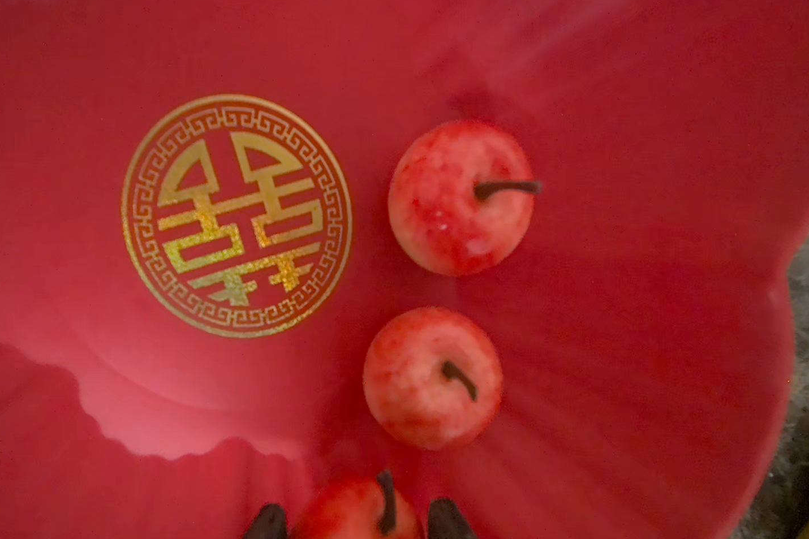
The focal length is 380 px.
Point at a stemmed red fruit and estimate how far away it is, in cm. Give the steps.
Location: (462, 187)
Opposite edges: (395, 172), (528, 225)
Apparent span = √((528 - 395)² + (225 - 172)²) = 143 px
True span ≈ 3.4 cm
Depth = focal length × true span / apparent span = 380 × 3.4 / 143 = 9.0 cm
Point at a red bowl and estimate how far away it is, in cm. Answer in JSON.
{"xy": [62, 437], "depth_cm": 9.8}
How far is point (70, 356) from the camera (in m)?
0.10
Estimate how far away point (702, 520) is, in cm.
8.7
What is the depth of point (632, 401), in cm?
9.5
